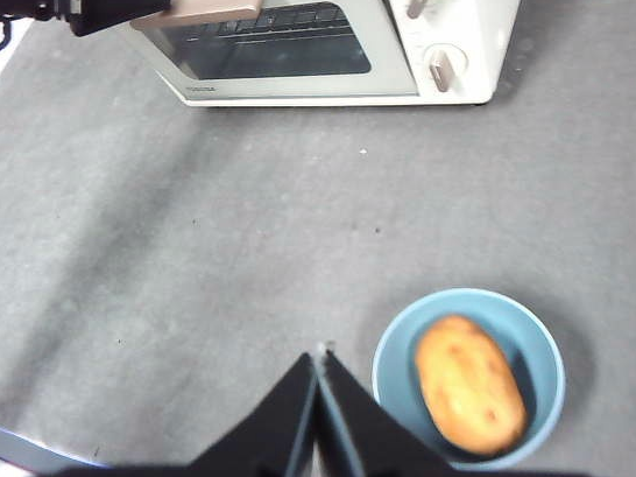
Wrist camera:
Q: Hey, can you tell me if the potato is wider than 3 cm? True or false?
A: true
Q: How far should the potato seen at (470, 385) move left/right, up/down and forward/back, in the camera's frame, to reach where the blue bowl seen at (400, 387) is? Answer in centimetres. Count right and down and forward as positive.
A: [-4, +1, +4]
